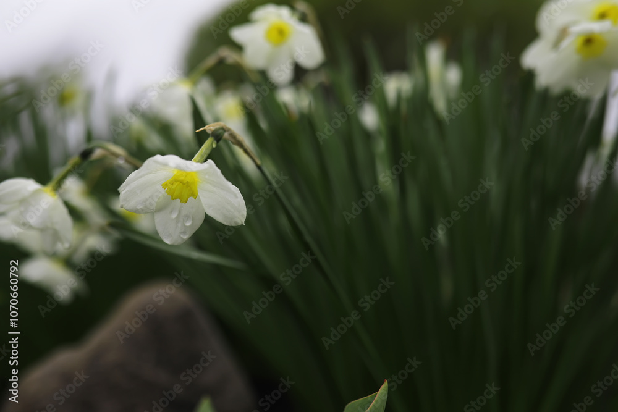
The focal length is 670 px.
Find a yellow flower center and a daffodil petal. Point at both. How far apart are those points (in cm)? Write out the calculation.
Yellow flower center: at (182, 186), depth ≈ 31.5 cm
Daffodil petal: at (220, 197), depth ≈ 30.1 cm
Difference in the image plane ≈ 2.1 cm
Depth difference = 31.5 − 30.1 = 1.4 cm
Straight-line distance = √(difference in the image plane² + depth difference²) = √(2.1² + 1.4²) = 2.5 cm
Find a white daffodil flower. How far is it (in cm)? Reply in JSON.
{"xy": [182, 196], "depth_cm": 31.2}
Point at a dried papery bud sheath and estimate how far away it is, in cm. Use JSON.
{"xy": [231, 138], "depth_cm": 30.7}
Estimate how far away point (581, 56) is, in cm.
40.1
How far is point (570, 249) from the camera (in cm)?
44.6
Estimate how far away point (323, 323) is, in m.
0.44
